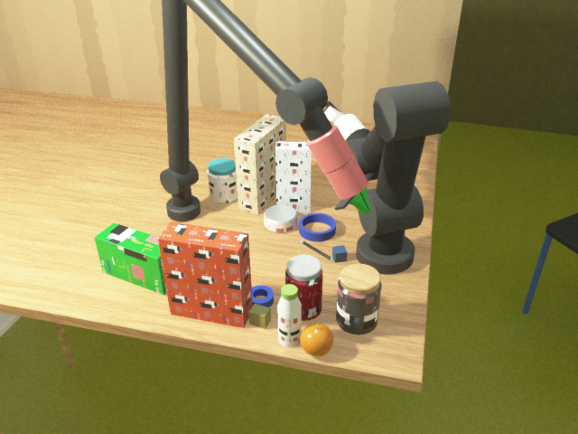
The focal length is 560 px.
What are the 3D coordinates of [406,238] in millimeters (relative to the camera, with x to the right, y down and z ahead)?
(278, 50, 1319)

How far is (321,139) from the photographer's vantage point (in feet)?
3.32

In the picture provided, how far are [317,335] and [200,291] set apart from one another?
0.25 m

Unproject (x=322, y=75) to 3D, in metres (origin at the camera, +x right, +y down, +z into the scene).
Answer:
(0.113, -0.473, 1.875)

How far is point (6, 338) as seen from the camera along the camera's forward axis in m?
2.38

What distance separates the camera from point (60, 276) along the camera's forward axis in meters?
1.27

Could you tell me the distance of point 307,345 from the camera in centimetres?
103.9

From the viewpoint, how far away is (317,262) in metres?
1.11

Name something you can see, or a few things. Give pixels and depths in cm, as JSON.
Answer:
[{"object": "jar", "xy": [358, 298], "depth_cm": 105.1}, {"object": "bottle", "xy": [289, 316], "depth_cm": 104.0}]

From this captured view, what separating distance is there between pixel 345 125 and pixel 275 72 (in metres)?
0.40

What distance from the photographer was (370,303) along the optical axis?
1.06 metres

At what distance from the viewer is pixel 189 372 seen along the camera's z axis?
2.22 m

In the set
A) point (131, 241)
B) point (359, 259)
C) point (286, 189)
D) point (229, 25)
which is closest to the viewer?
point (229, 25)

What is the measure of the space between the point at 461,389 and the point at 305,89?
1.59 metres

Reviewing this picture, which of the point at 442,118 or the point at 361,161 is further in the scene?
the point at 361,161

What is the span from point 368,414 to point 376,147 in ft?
4.04

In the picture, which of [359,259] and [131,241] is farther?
[359,259]

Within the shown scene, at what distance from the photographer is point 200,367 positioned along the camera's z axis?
2.24 meters
